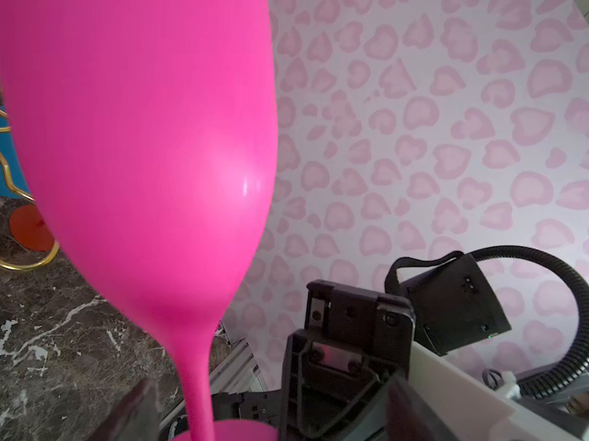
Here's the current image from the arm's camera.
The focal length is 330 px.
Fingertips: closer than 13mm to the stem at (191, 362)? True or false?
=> False.
